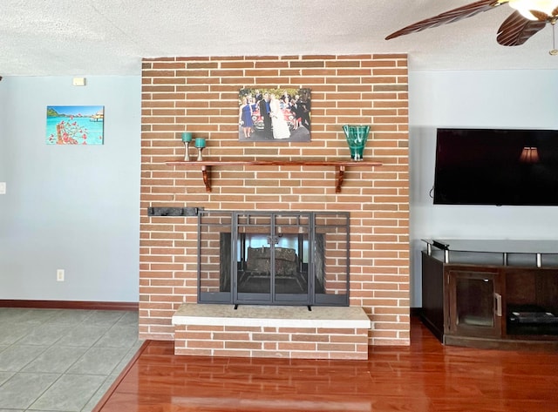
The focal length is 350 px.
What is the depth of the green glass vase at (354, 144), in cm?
245.7
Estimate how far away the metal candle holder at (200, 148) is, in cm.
248.8
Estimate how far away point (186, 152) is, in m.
2.545
